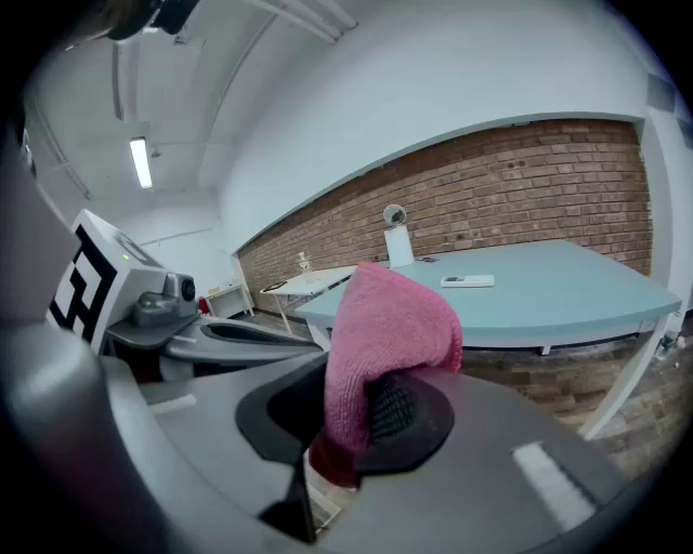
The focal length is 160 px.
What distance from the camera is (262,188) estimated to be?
1.691 m

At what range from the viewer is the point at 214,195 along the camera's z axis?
2.894m

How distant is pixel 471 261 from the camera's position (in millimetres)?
633

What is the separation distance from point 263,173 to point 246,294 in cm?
258.8

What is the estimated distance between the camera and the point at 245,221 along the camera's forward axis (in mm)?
2195

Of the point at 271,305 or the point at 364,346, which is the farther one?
the point at 271,305

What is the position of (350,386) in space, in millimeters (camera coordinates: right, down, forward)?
(1, 59, 75)

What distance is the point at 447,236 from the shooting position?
89.7 centimetres

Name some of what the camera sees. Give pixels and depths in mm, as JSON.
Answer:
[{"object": "pink cloth", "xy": [384, 335], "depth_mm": 84}, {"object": "remote", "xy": [468, 282], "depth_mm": 415}]

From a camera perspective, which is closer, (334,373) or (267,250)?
(334,373)

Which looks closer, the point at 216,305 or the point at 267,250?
the point at 267,250

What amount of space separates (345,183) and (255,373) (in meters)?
1.370

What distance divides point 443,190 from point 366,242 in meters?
0.650

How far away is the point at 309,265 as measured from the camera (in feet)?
3.649

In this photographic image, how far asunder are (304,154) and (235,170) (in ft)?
5.871

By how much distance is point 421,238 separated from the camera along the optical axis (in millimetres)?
998

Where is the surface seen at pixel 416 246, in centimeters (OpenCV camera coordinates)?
(44.8, -18.3, 103.5)

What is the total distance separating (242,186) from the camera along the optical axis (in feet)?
6.604
